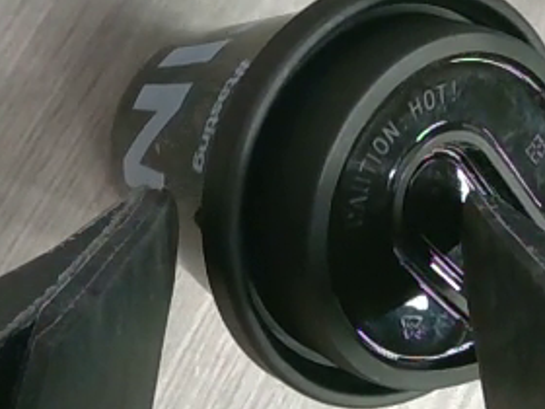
How far into the scene is pixel x=446, y=213, counting from the camera (cm)?
Answer: 14.3 cm, roughly.
Which is farther out, pixel x=201, y=295 or pixel x=376, y=172?
Answer: Pixel x=201, y=295, I'd say.
Tell me if pixel x=129, y=242 is beyond 9 cm from the camera.
Answer: Yes
